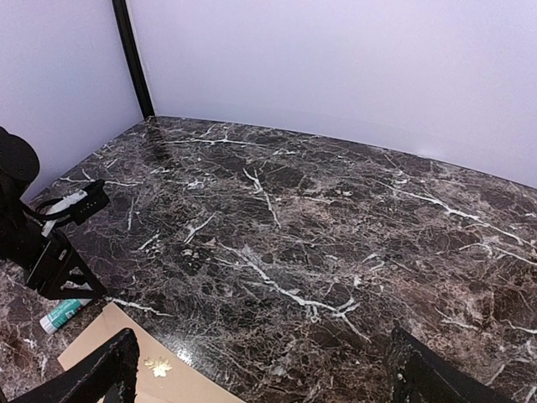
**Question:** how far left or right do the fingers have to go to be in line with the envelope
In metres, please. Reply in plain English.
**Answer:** Maybe 0.077 m to the left.

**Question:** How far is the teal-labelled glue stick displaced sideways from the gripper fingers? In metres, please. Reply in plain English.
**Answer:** I'd say 0.264 m to the left.

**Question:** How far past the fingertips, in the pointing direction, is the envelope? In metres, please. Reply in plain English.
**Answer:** 0.075 m ahead.

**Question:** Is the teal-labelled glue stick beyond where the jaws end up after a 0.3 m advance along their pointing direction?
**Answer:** no

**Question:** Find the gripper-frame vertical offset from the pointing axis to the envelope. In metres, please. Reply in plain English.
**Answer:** 0.179 m down in the tool frame.

